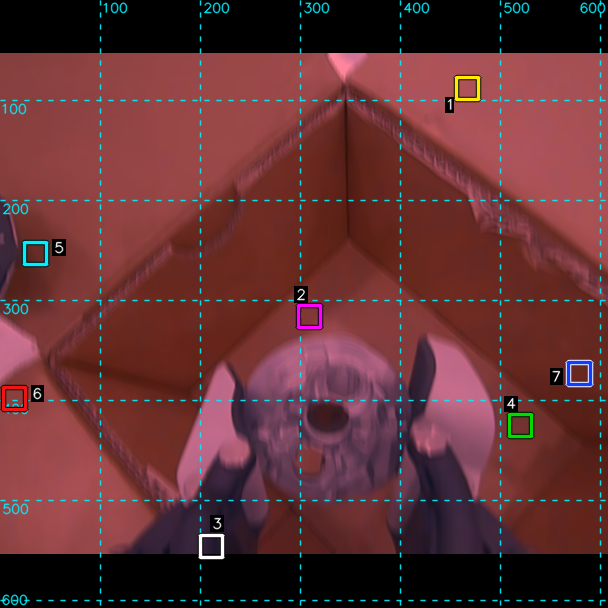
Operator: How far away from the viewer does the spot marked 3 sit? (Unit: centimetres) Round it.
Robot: 6 cm
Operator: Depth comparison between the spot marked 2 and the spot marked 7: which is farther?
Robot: the spot marked 2
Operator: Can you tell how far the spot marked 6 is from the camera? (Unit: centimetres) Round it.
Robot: 17 cm
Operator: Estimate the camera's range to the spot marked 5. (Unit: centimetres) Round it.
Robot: 19 cm
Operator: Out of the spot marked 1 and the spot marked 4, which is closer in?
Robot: the spot marked 1
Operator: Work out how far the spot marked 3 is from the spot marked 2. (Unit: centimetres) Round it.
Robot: 28 cm
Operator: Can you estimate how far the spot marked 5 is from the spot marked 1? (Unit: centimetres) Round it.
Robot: 25 cm
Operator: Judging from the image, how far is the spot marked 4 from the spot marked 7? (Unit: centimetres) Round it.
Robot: 9 cm
